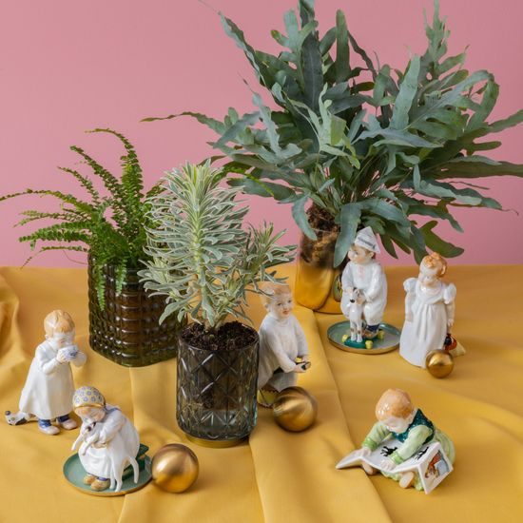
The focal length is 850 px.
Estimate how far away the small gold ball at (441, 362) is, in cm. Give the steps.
Edges: (439, 349), (439, 378)
Actual size ≈ 6.3 cm
Size in pixels = 378 - 349 = 29 px
Depth = focal length · actual size / size in pixels = 850 · 6.3 / 29 = 184.7 cm
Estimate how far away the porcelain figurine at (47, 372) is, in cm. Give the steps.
Edges: (57, 309), (17, 424)
Actual size ≈ 22.3 cm
Size in pixels = √((57 - 17)² + (424 - 309)²) = 122 px
Depth = focal length · actual size / size in pixels = 850 · 22.3 / 122 = 155.4 cm
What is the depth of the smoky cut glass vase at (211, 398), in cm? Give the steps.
Edges: (216, 350), (216, 445)
Actual size ≈ 17.3 cm
Size in pixels = 445 - 350 = 95 px
Depth = focal length · actual size / size in pixels = 850 · 17.3 / 95 = 154.8 cm
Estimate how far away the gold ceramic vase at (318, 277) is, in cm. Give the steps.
Edges: (323, 232), (320, 312)
Actual size ≈ 20.1 cm
Size in pixels = √((323 - 320)² + (312 - 232)²) = 80 px
Depth = focal length · actual size / size in pixels = 850 · 20.1 / 80 = 213.6 cm
